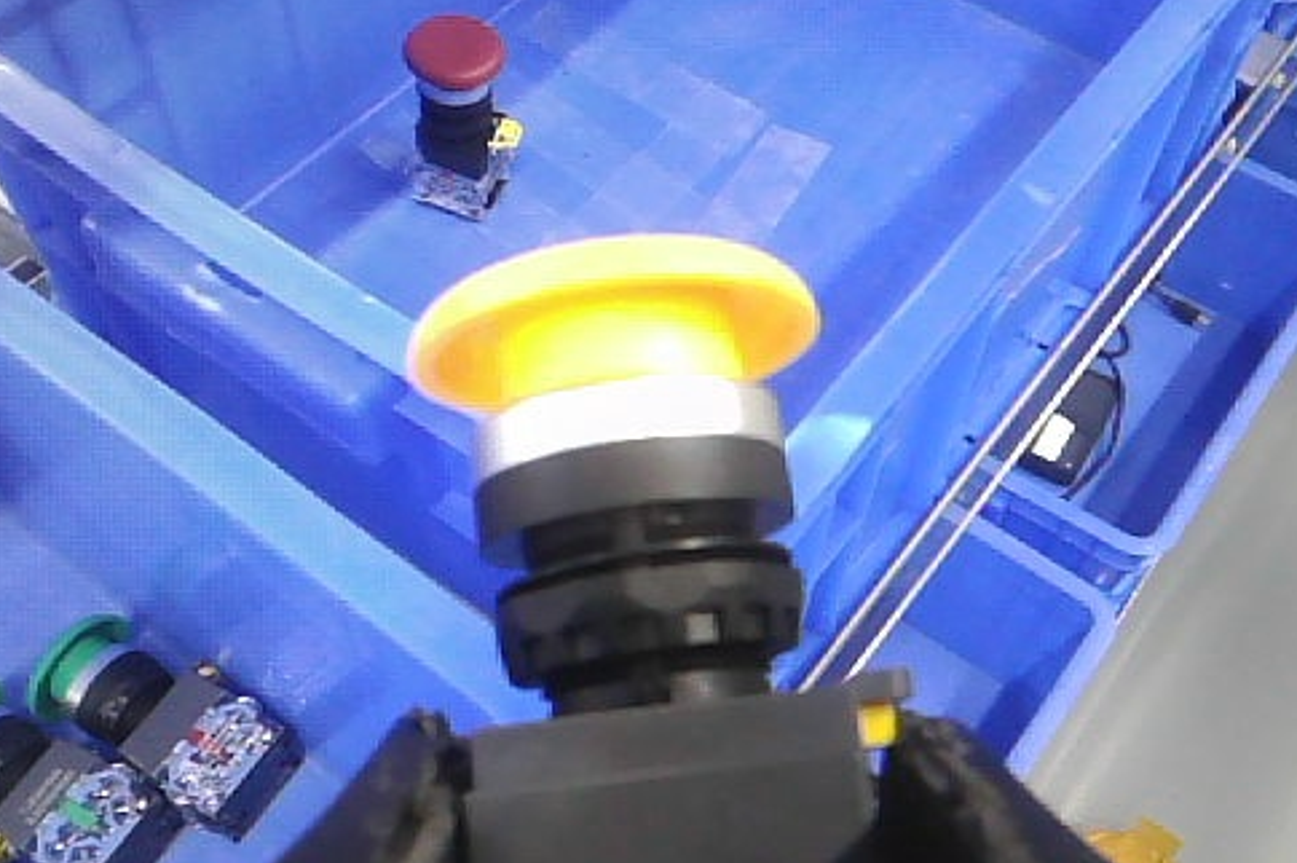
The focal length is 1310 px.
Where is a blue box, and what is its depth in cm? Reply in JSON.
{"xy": [947, 113], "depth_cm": 61.3}
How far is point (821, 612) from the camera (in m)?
0.434
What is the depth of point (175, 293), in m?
0.351
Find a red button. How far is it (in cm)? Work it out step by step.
Pixel: (451, 52)
Edge pixels: (403, 52), (505, 52)
Size in pixels = 505 - 403 = 102 px
Physical size ≈ 4.2 cm
Depth = focal length × physical size / size in pixels = 1310 × 4.2 / 102 = 53.9 cm
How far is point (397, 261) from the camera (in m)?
0.540
